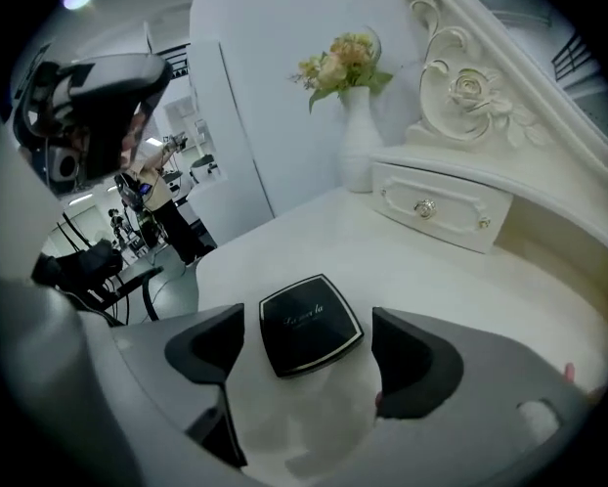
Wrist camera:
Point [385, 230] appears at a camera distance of 7.2 inches.
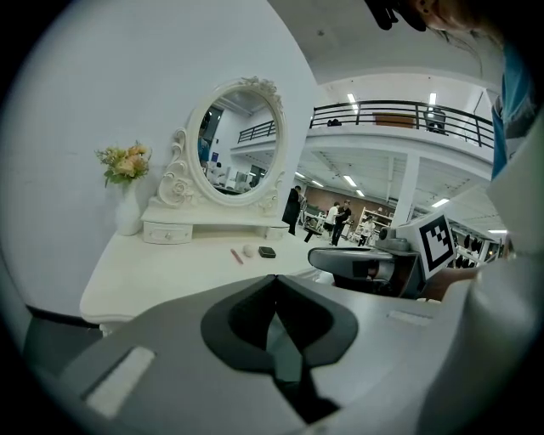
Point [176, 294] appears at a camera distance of 8.6 inches.
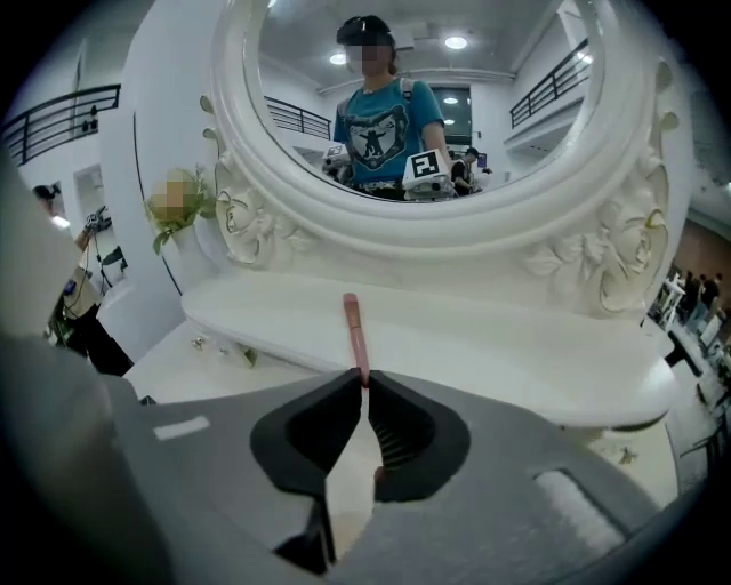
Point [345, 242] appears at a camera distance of 7.0 inches.
